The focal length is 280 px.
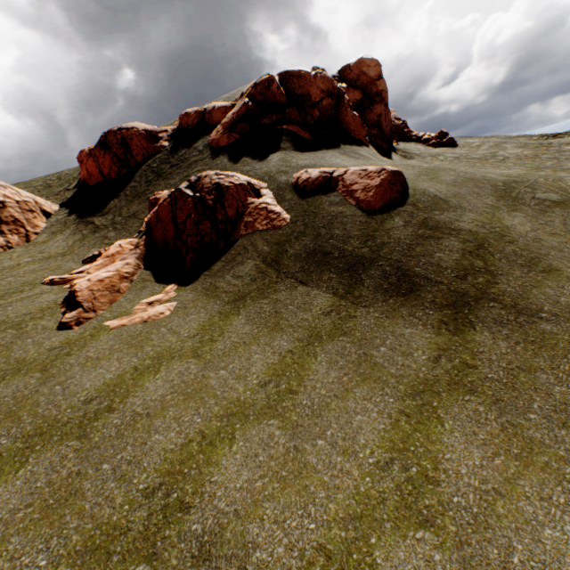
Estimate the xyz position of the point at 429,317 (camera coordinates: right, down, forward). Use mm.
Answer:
(4086, 918, 8047)

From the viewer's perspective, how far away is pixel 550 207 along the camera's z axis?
12.0 meters

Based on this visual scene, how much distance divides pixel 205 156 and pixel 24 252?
11953mm

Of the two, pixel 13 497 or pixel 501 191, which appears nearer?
pixel 13 497

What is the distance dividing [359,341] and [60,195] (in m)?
28.5

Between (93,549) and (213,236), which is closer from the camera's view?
(93,549)

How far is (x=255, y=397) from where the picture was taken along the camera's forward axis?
6812mm

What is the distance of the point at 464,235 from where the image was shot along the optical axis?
9914mm

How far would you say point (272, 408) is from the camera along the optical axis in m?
6.52

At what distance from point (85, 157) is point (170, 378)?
78.5ft

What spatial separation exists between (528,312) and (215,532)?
28.8 feet

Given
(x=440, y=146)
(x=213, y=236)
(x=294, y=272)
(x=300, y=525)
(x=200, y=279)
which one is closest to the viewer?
(x=300, y=525)

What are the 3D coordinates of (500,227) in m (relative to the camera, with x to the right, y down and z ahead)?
(7.85, -2.10, 10.41)

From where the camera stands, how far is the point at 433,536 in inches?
171

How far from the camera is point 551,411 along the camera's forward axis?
5.80 meters

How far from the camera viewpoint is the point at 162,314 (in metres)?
10.0

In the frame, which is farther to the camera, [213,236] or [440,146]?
[440,146]

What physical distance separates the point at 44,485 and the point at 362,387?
6772 millimetres

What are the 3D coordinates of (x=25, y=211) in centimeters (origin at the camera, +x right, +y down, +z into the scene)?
(-1668, -472, 1831)

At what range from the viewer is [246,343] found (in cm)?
845

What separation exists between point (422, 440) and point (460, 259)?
6044 millimetres

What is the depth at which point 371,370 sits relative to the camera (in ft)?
23.4

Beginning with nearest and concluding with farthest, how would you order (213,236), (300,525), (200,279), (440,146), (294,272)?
(300,525) → (294,272) → (200,279) → (213,236) → (440,146)
